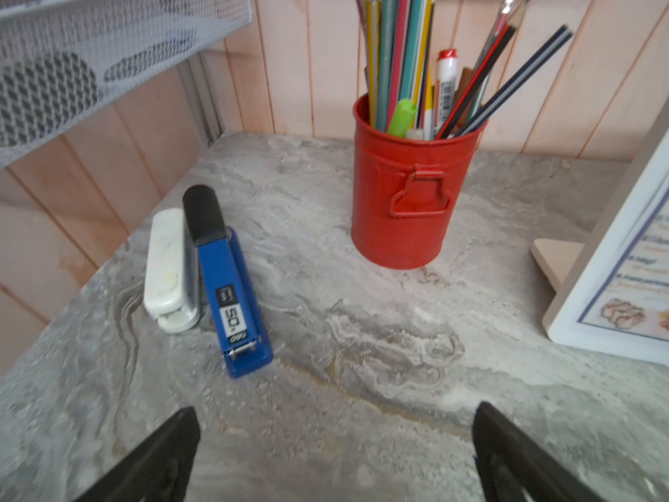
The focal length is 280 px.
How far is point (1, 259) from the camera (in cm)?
24.1
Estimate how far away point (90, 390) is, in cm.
19.3
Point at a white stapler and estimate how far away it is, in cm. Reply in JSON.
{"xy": [165, 270], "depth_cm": 21.1}
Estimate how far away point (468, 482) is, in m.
0.16
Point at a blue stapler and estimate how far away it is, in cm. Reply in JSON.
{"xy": [228, 283], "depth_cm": 19.7}
